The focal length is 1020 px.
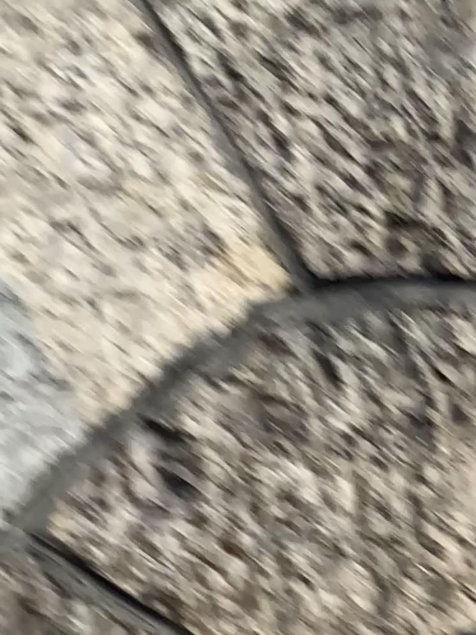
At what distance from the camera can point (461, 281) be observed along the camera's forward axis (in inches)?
36.6

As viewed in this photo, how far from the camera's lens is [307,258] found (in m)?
0.91

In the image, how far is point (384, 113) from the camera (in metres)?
0.92

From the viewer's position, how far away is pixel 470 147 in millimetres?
925

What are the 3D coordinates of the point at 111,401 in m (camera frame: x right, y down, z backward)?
(-0.11, 0.07, -0.89)

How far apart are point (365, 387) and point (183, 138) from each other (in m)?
0.27

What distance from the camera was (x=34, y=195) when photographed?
0.89 m

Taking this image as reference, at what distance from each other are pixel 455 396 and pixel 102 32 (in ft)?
1.48

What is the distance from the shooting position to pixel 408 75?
928 mm

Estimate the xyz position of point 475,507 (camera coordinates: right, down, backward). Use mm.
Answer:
(206, 164, -919)

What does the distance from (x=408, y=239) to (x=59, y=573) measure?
0.42m

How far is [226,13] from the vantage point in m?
0.91

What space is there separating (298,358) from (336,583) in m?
0.19

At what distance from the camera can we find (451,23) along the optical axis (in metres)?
0.95

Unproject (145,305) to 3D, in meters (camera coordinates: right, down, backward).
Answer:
(-0.08, -0.01, -0.89)

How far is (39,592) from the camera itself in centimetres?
88
